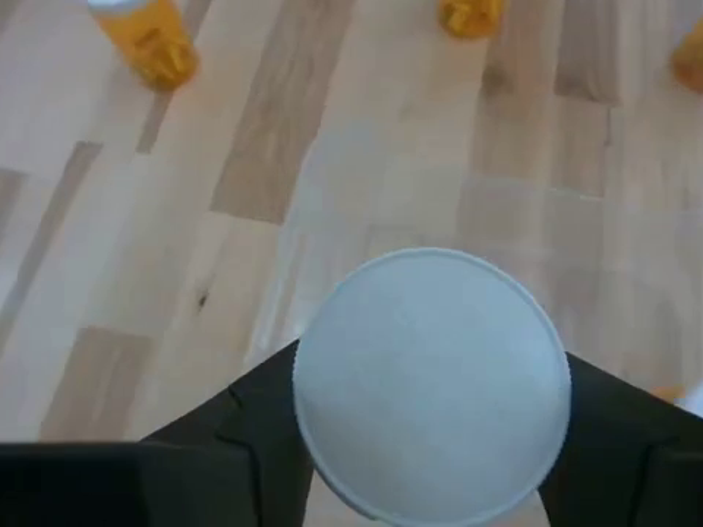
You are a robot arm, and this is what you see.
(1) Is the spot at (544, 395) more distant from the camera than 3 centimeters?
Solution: Yep.
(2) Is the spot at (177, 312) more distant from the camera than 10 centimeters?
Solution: Yep.
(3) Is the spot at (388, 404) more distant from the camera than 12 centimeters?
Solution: Nope.
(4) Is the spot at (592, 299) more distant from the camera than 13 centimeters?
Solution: Yep.
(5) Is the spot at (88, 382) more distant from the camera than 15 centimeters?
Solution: Yep.
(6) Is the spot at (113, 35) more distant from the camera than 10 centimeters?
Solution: Yep.
